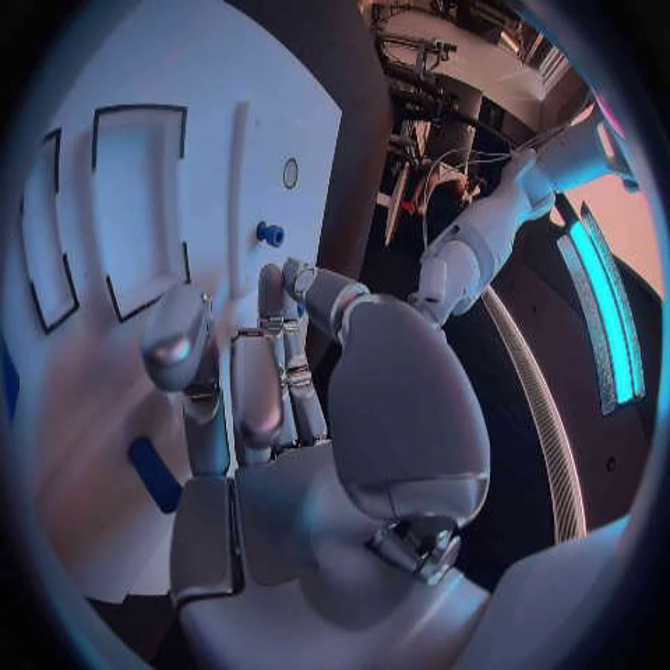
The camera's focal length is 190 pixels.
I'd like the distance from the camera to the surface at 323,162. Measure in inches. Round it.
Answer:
7 inches
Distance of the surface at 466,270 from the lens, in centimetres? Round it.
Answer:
24 centimetres
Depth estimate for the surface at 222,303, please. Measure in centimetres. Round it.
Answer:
13 centimetres
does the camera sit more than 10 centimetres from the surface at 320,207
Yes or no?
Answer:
yes
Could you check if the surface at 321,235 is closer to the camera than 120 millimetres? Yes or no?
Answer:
no
